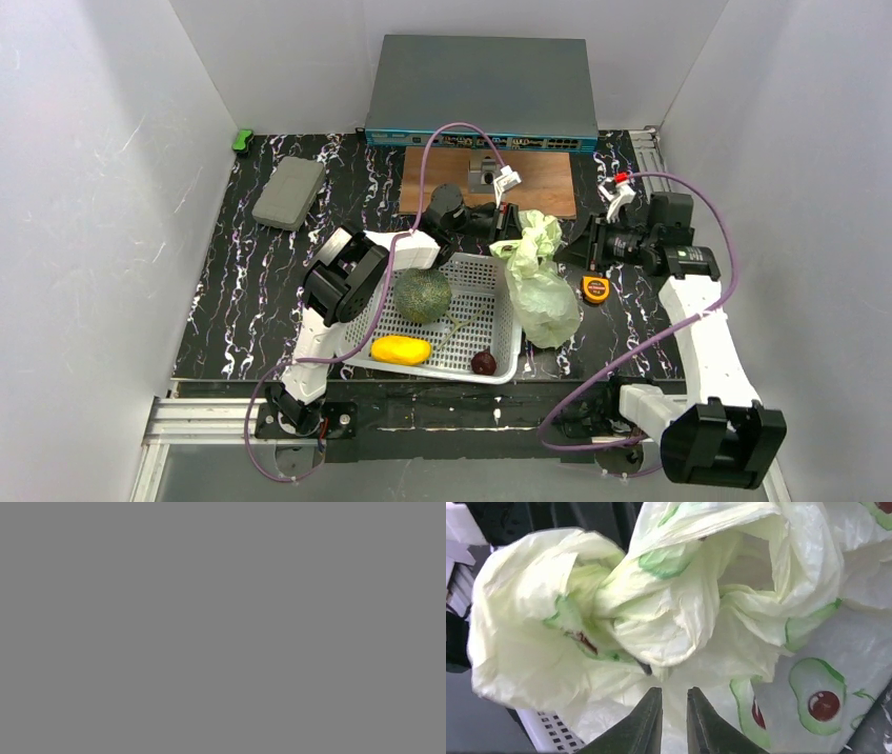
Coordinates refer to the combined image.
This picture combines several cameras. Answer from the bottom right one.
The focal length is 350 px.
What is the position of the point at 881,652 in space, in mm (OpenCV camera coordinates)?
(143, 17, 229)

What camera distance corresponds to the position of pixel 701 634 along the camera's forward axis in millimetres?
138

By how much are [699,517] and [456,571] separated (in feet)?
2.867

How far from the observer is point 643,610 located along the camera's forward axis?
13.8cm

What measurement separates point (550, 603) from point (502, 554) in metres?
0.030

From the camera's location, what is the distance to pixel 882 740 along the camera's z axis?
26.7 centimetres

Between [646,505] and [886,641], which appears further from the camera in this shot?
[886,641]

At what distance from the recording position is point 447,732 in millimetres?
760

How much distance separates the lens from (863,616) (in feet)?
0.725

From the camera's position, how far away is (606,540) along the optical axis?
14.6 centimetres

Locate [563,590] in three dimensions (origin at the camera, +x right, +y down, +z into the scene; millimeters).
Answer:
(-37, -13, 126)

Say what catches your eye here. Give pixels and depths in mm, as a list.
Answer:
- twisted knot [698,588]: 136 mm

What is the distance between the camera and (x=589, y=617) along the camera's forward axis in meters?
0.143

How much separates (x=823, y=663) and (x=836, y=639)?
17 mm

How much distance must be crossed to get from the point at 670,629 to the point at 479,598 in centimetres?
7.3

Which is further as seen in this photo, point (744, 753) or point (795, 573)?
point (795, 573)

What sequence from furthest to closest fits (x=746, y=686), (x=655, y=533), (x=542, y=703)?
(x=746, y=686) → (x=542, y=703) → (x=655, y=533)

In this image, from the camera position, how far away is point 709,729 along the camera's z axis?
9.4cm
